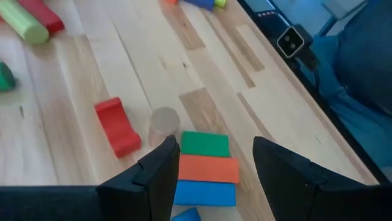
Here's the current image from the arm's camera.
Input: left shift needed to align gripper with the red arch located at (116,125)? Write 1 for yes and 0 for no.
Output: 1
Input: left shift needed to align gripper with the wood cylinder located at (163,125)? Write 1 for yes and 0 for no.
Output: 1
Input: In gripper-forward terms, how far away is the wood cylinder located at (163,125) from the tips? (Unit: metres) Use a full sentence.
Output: The forward offset of the wood cylinder located at (163,125) from the gripper's fingertips along the gripper's pointing direction is 0.08 m.
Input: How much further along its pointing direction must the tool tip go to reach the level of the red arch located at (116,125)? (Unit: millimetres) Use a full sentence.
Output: Along the gripper's pointing direction, the red arch located at (116,125) lies ahead of the fingertips by 117 mm.
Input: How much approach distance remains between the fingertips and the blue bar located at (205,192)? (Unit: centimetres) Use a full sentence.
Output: Depth-wise, along the approach, the blue bar located at (205,192) lies in front of the fingers by 8 cm.
